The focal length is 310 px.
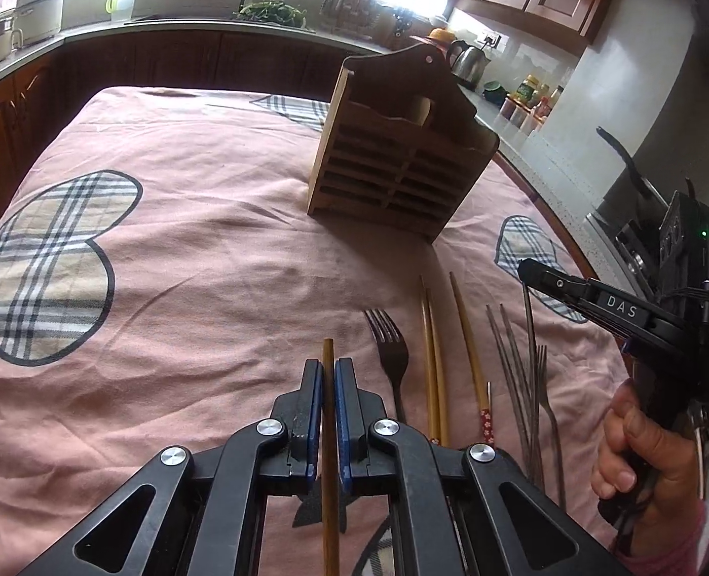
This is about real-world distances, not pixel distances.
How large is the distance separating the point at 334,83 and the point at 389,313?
123.3cm

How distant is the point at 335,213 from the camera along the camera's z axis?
0.303 metres

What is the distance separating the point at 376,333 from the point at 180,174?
0.787 feet

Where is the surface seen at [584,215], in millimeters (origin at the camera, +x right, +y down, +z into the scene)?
(515, -159, 544)

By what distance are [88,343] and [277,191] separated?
0.218 metres

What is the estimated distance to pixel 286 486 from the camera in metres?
0.059

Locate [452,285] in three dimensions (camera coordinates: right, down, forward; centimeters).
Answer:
(9.6, -0.2, 29.8)

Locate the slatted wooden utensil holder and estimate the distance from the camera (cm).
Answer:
[391, 167], 25.8 cm

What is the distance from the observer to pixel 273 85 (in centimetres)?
105.9

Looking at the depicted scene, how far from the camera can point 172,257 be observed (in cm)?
20.1

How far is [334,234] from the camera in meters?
0.283

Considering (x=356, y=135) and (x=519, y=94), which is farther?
(x=519, y=94)

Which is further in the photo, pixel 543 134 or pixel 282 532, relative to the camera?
pixel 543 134

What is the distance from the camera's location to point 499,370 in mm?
252

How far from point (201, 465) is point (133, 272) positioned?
0.180 m

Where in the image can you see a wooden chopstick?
[328,353]

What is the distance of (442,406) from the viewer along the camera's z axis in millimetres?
206

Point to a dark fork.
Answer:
[391, 344]

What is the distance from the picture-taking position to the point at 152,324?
0.167m

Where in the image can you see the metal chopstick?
(529, 320)

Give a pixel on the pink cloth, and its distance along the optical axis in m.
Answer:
(196, 279), 0.199 m

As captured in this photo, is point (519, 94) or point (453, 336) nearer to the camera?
point (453, 336)
